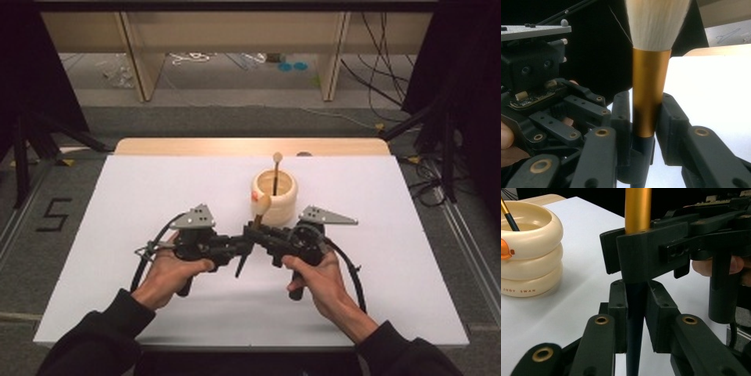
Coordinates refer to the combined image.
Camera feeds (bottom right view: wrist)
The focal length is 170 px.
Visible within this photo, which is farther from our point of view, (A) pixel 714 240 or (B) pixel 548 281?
(B) pixel 548 281

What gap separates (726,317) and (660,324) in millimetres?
158

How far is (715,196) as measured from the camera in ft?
0.48

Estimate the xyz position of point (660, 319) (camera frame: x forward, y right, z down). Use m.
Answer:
(0.067, 0.014, 0.015)

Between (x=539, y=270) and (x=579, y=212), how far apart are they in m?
0.31

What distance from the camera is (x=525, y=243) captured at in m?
0.18

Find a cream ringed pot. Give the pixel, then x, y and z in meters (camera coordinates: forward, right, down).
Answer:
(514, 255), at (0.176, -0.119, -0.029)

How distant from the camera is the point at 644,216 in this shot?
0.08 m

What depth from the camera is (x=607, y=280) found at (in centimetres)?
30.1

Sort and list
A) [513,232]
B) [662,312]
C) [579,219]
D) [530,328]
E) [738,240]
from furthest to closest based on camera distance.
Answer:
[579,219] → [530,328] → [513,232] → [738,240] → [662,312]

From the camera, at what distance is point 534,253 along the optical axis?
18.8 centimetres

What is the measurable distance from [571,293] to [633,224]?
0.663 feet

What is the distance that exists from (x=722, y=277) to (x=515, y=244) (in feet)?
0.63

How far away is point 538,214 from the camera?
0.754 feet

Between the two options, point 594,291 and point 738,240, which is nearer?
point 738,240

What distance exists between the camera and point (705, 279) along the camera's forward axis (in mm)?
383

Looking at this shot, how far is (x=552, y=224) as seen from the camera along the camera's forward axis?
20.2 centimetres

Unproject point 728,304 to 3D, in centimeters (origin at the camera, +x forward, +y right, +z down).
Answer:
(18.3, 10.9, 2.4)
